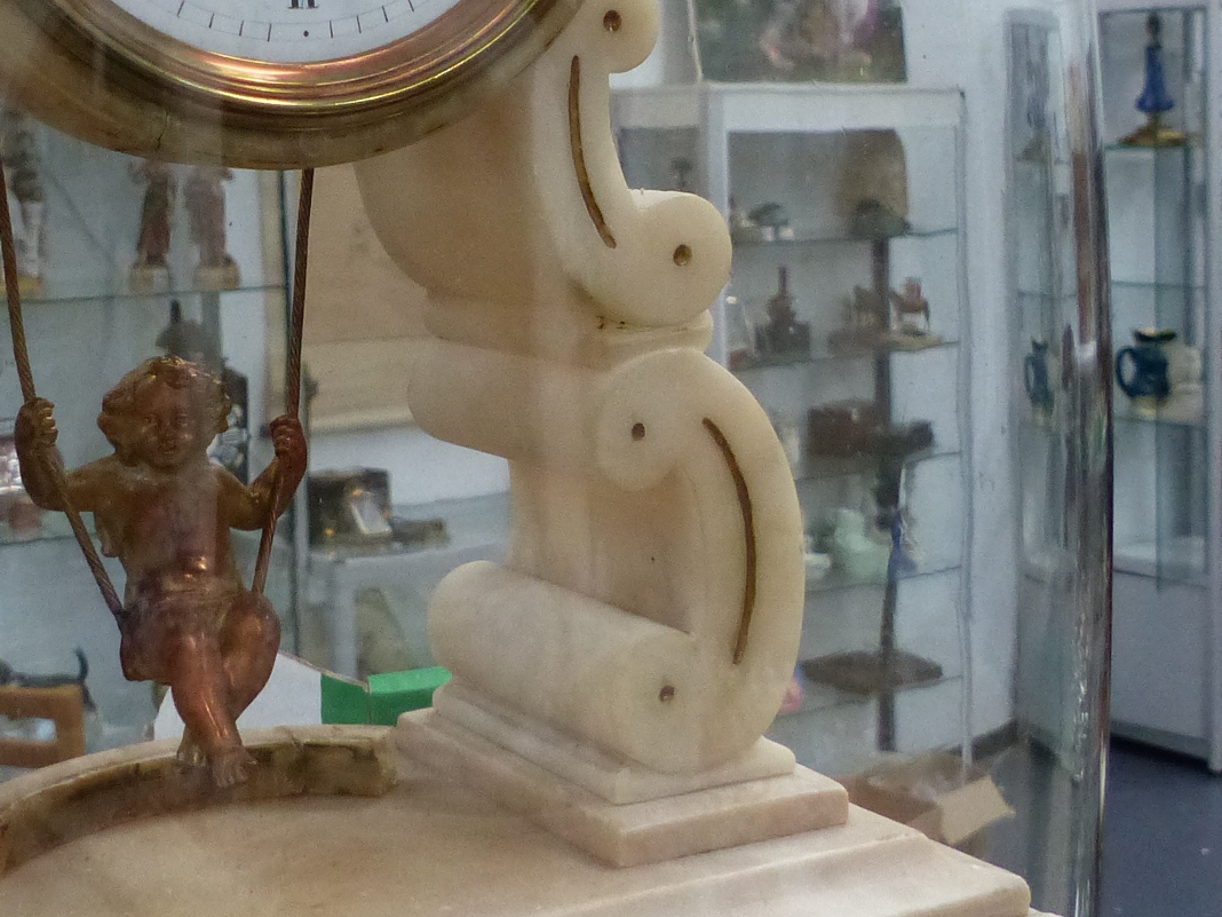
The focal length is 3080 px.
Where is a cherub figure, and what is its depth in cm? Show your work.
Location: (176, 542)
Endpoints: (133, 369), (241, 776)
Apparent size = √((241 − 133)² + (776 − 369)²) = 421 px
True size ≈ 6.6 cm
Distance = focal length × true size ÷ apparent size = 3080 × 6.6 ÷ 421 = 48.3 cm
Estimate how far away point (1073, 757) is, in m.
0.55
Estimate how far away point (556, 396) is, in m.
0.50
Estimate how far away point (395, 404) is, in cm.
51.8
